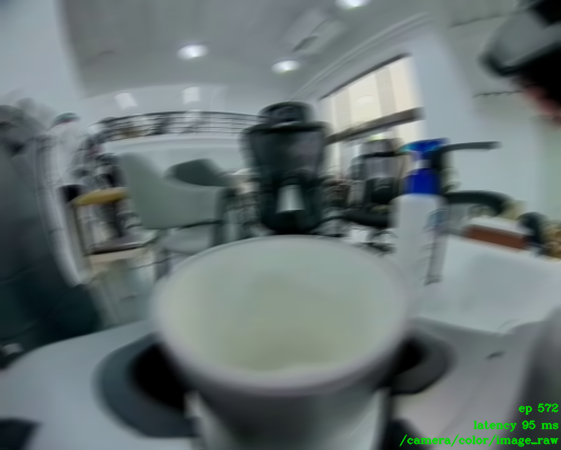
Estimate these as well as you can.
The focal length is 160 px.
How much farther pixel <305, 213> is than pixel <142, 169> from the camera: 0.60 metres.
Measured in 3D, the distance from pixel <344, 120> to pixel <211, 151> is 4.45 metres.
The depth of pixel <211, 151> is 5.07 metres.
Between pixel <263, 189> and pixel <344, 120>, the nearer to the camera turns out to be pixel <263, 189>.
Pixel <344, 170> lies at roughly 4.94 metres from the camera.
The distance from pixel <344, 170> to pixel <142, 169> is 5.39 metres.
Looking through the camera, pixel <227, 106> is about 4.86 metres away.
